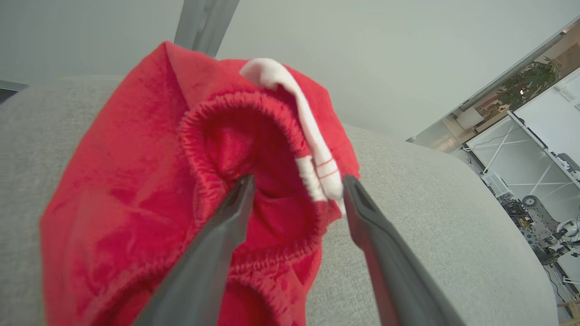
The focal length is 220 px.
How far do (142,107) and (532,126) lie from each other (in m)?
3.70

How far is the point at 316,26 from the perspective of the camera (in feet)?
1.50

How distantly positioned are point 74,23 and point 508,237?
2.938 feet

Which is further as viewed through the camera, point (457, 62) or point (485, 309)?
point (457, 62)

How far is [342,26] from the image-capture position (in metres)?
0.48

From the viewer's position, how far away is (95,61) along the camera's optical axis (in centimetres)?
38.1

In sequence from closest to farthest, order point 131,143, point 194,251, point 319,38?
1. point 194,251
2. point 131,143
3. point 319,38

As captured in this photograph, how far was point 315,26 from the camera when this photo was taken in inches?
18.08

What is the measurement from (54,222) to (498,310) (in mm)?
405

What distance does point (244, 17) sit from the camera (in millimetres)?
404

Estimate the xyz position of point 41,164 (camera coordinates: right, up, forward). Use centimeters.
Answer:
(-13.7, -0.1, 11.5)

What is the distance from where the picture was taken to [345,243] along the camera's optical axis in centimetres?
17.1

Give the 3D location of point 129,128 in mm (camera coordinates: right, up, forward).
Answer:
(-93, 20, 127)

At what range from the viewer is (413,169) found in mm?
375

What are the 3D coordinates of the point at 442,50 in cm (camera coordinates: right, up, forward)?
(43.6, 32.1, 61.8)

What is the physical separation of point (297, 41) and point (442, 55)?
0.46 meters

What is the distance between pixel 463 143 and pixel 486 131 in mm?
309

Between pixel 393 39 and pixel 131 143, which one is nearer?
pixel 131 143

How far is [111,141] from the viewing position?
0.12 metres

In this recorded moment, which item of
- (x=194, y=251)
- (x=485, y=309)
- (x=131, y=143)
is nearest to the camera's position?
(x=194, y=251)

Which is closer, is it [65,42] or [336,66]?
[65,42]

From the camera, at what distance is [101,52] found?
37.3 centimetres

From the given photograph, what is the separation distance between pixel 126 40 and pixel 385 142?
0.49 metres
